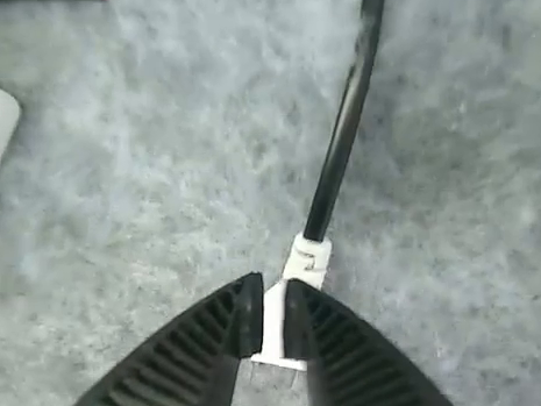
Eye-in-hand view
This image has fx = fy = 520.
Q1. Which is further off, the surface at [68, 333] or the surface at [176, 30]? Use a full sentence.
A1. Comparing how far the surface at [68, 333] and the surface at [176, 30] are from the camera, the farther is the surface at [68, 333].

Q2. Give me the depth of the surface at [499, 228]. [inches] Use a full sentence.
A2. From the lens, the surface at [499, 228] is about 5.4 inches away.

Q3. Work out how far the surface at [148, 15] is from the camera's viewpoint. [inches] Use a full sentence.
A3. The distance between the camera and the surface at [148, 15] comes out to 4.9 inches.

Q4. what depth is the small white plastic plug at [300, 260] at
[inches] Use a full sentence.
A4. The range from the camera to the small white plastic plug at [300, 260] is 5.6 inches.

